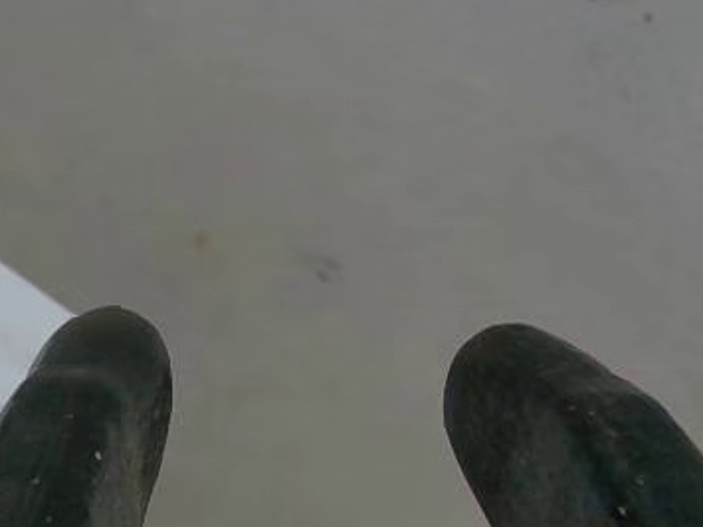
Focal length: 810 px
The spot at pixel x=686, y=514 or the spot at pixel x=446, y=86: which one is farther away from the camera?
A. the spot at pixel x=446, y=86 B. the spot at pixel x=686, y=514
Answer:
A. the spot at pixel x=446, y=86
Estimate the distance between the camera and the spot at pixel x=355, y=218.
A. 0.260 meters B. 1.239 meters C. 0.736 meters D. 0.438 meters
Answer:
D. 0.438 meters
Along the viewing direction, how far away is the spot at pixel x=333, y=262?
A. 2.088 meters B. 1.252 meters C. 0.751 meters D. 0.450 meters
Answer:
D. 0.450 meters
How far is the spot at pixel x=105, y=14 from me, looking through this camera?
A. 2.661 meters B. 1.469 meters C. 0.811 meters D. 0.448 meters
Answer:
D. 0.448 meters
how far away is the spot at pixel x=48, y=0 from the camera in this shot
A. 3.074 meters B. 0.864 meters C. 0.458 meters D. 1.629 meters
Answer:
C. 0.458 meters
